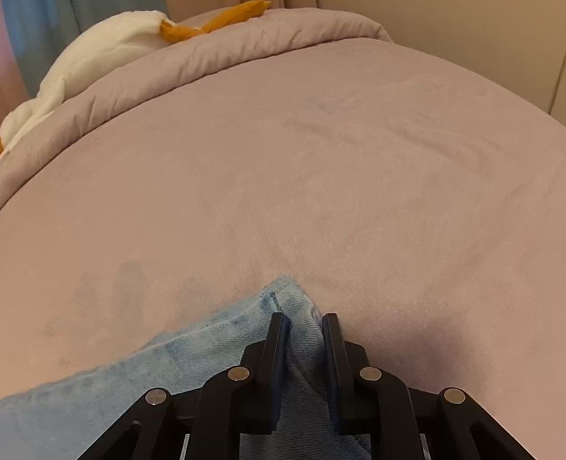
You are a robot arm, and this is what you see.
Along the camera's viewing axis, the rolled pink duvet @ x=219, y=46 is 0.44 m out.
The distance from the rolled pink duvet @ x=219, y=46 to the pants @ x=151, y=374 is 0.54 m.
From the viewpoint of this photo, the pants @ x=151, y=374 are 0.11 m away.
Between pixel x=288, y=254 and pixel x=504, y=365, the more distant from the lens is pixel x=288, y=254.
The distance from the camera to pixel x=508, y=98 comes out to 0.25 m.
From the lens, pixel x=370, y=271 is about 0.13 m away.
Pixel x=526, y=125 has a depth from the camera of 0.21 m.
